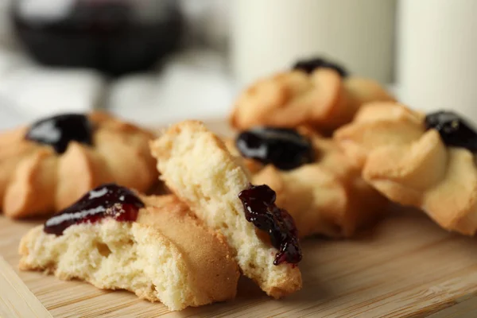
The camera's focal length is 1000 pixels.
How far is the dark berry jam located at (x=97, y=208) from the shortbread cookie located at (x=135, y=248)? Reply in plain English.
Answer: About 15mm, straight-line.
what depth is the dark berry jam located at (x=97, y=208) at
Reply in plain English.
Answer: The dark berry jam located at (x=97, y=208) sits about 243mm away.
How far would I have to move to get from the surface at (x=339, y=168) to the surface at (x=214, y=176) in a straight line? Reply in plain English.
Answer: About 55mm.
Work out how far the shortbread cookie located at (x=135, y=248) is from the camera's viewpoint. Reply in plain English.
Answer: Approximately 236mm.
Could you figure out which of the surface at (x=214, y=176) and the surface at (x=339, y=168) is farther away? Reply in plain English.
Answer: I'd go with the surface at (x=339, y=168).
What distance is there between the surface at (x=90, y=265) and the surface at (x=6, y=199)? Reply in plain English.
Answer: That's roughly 50mm.
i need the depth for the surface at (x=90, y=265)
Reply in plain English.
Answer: It's about 240mm away.
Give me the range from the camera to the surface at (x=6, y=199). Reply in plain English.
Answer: Around 278mm.
